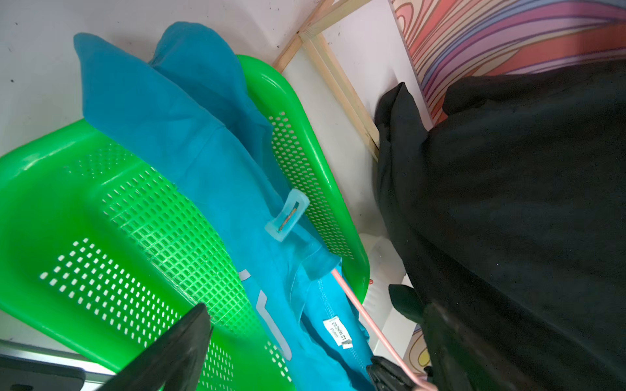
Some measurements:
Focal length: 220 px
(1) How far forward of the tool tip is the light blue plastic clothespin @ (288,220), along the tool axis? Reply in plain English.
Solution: The light blue plastic clothespin @ (288,220) is 0.082 m ahead.
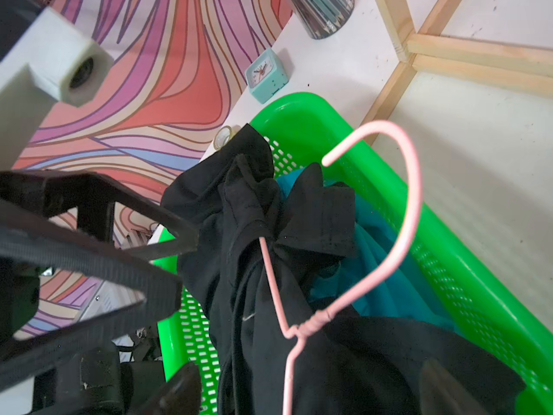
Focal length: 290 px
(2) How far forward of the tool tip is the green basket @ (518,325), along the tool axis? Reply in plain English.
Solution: The green basket @ (518,325) is 0.049 m ahead.
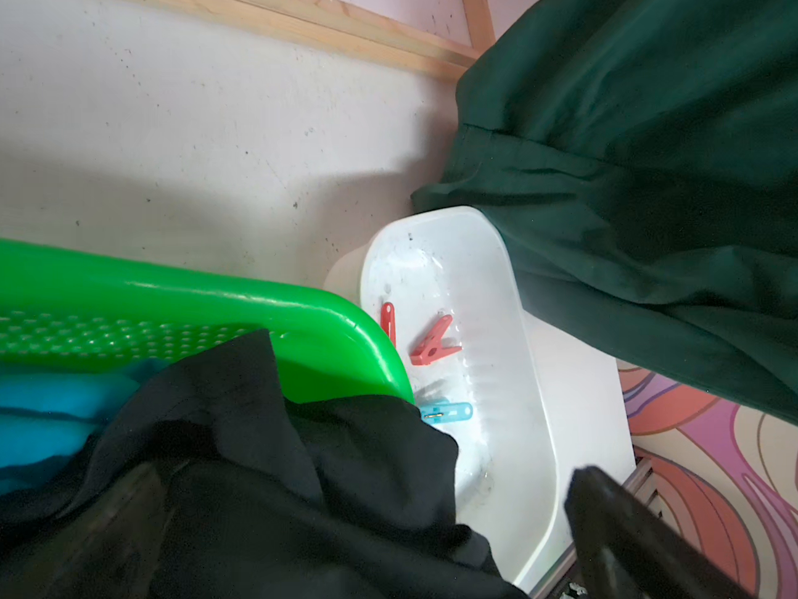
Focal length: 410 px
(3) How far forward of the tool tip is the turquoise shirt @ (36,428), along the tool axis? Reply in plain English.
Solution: The turquoise shirt @ (36,428) is 0.048 m ahead.
